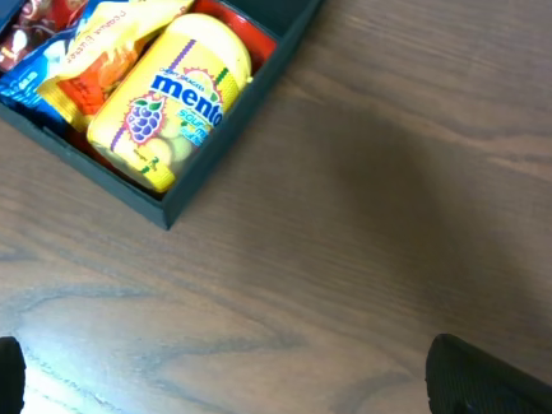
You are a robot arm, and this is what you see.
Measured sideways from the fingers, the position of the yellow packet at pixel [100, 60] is 7 cm left.
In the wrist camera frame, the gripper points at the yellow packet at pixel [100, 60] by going up.
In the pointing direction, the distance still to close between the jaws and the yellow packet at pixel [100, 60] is 18 cm.
